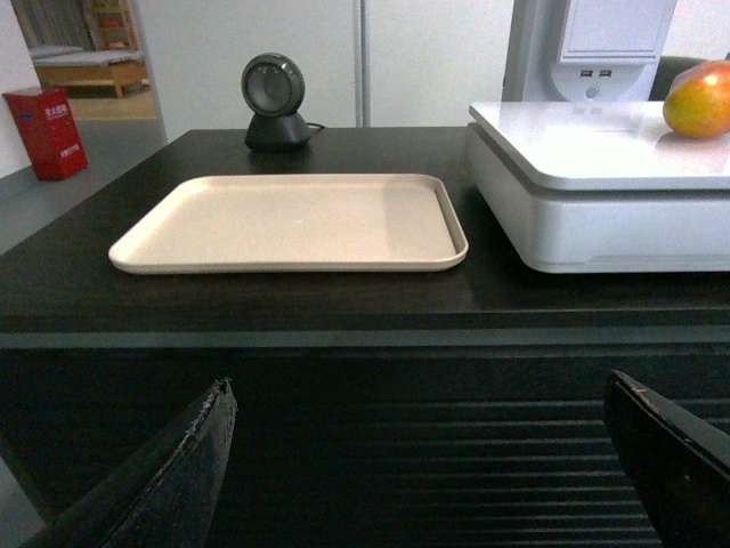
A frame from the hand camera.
### Is it the case that the round black scanner at (275, 102) lies farther from the camera than the white kiosk at (593, 47)?
Yes

### Give me the range from the camera to the beige tray at (286, 220). Answer in millimetres. A rough figure will do.
472 millimetres

### Is pixel (664, 477) less than 30 millimetres from the camera?
No

